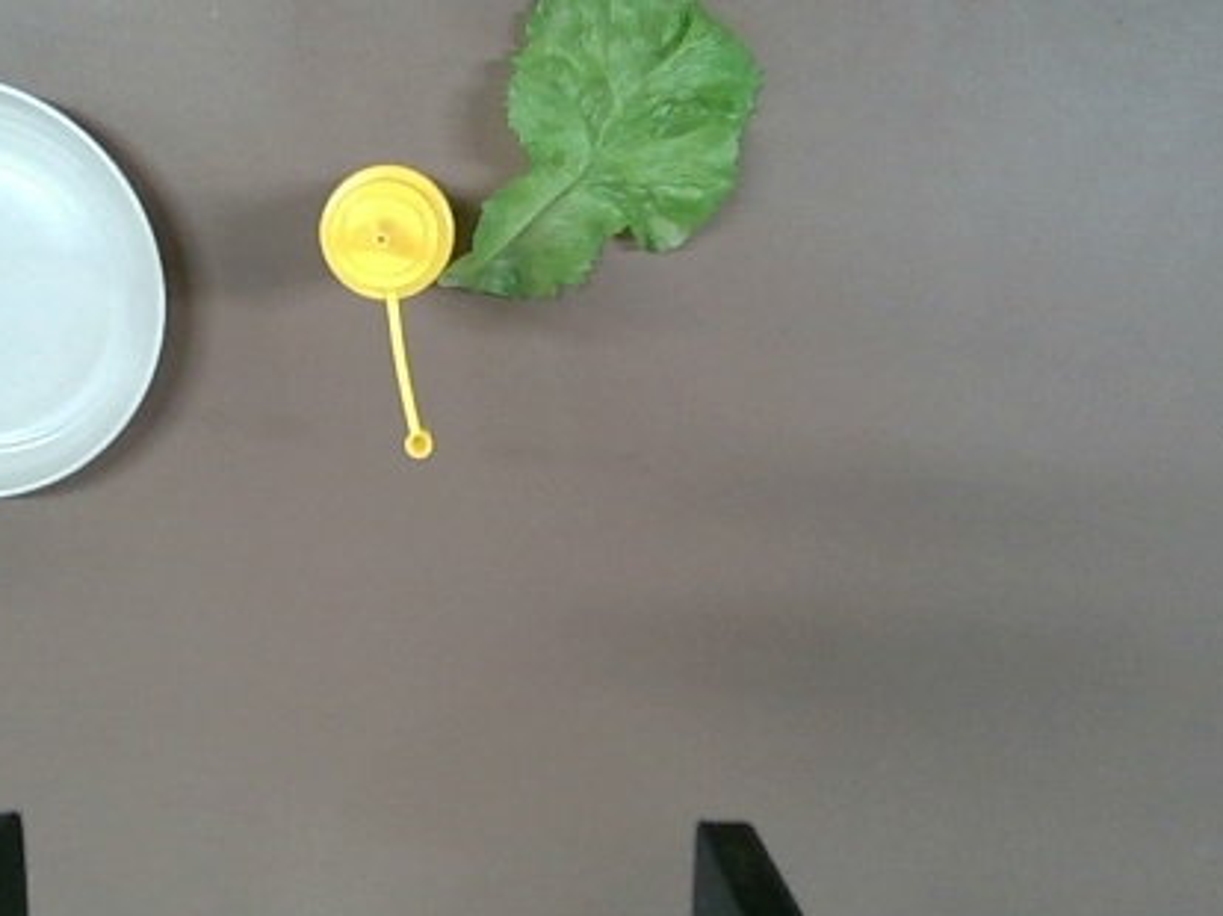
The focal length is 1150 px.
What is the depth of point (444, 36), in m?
0.53
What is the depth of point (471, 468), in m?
0.57
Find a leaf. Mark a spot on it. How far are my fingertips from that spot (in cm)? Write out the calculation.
Where the fingertips would meet: pixel (369, 846), depth: about 16.4 cm
Leaf: pixel (630, 87), depth: about 51.9 cm
Forward = object depth - fingertip depth = 51.9 - 16.4 = 35.5 cm
Right of the fingertips: about 9.5 cm
Down from the fingertips: about -21.6 cm
Straight-line distance = sqrt(forward^2 + right^2 + down^2) = sqrt(35.5^2 + 9.5^2 + (-21.6)^2) = 42.6 cm
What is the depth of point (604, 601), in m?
0.58
